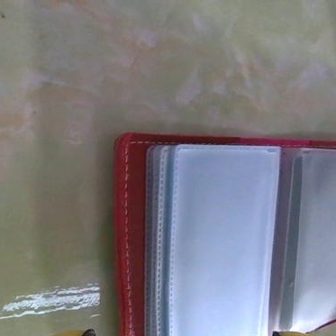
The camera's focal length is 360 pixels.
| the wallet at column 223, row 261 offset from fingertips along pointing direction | 0.05 m |
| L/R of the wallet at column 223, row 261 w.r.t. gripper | right |
